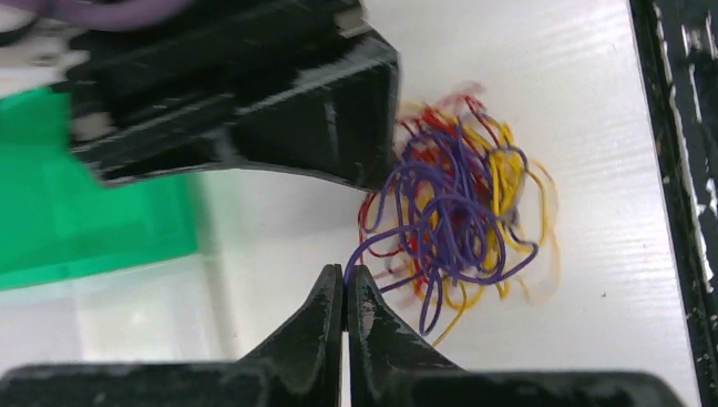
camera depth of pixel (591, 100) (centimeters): 24
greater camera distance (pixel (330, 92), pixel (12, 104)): pixel (12, 104)
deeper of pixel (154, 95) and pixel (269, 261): pixel (269, 261)
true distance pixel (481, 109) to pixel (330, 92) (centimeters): 12
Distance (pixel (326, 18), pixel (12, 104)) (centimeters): 25
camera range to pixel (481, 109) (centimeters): 26
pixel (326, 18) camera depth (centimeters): 14
